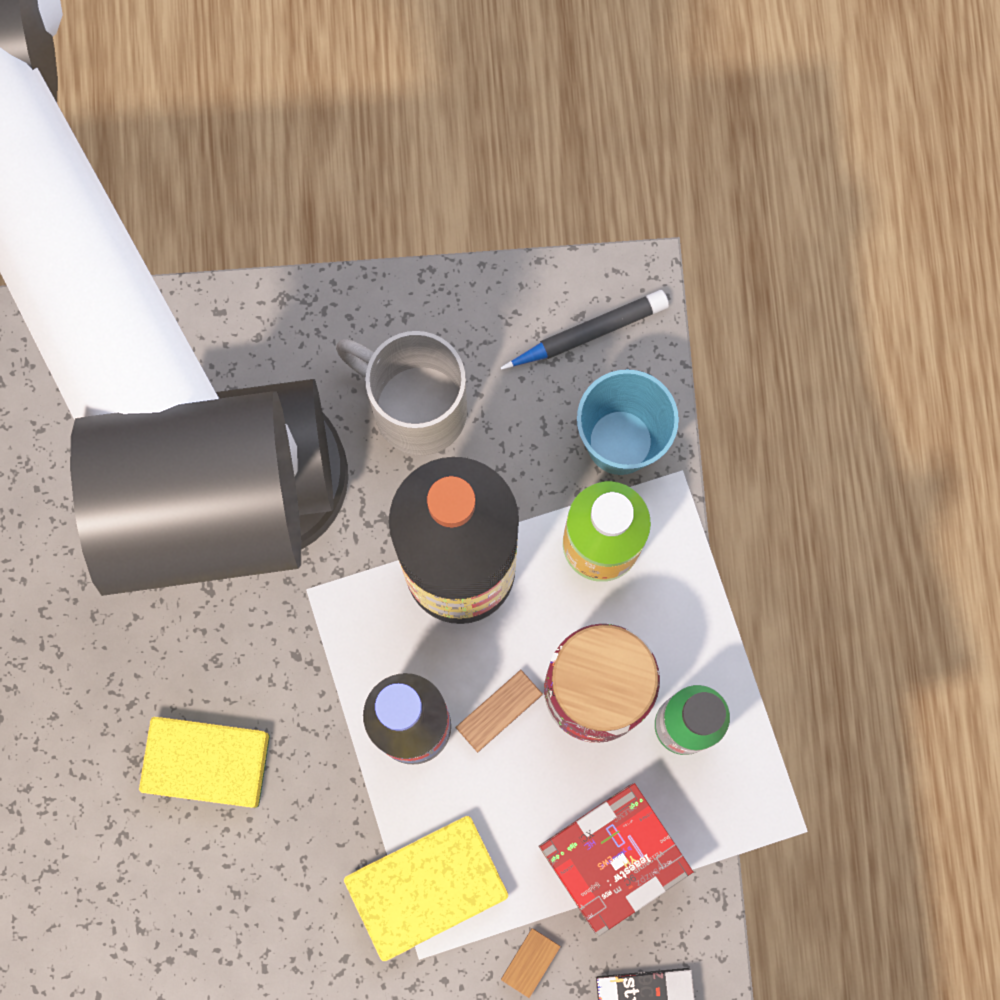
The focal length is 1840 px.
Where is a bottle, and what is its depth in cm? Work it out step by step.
Pixel: (456, 538)
Opposite edges: (392, 540), (517, 540)
Span in pixels = 517 − 392 = 125 px
Physical span ≈ 8.4 cm
Distance from the camera = focal length × physical span ÷ span in pixels = 1840 × 8.4 ÷ 125 = 123.6 cm
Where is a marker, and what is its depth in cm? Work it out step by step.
Pixel: (593, 328)
Opposite edges: (501, 368), (666, 297)
Span in pixels = √((666 − 501)² + (368 − 297)²) = 180 px
Physical span ≈ 14.6 cm
Distance from the camera = focal length × physical span ÷ span in pixels = 1840 × 14.6 ÷ 180 = 149.2 cm
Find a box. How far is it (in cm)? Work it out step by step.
Pixel: (615, 859)
Opposite edges: (568, 891), (664, 827)
Span in pixels = √((664 − 568)² + (891 − 827)²) = 115 px
Physical span ≈ 8.6 cm
Distance from the camera = focal length × physical span ÷ span in pixels = 1840 × 8.6 ÷ 115 = 137.6 cm
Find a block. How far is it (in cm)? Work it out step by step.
Pixel: (499, 711)
Opposite edges: (466, 740), (531, 681)
Span in pixels = √((531 − 466)² + (740 − 681)²) = 88 px
Physical span ≈ 6.8 cm
Distance from the camera = focal length × physical span ÷ span in pixels = 1840 × 6.8 ÷ 88 = 142.2 cm
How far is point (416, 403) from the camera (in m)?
1.492
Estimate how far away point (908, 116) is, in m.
2.189
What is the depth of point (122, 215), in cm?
216.4
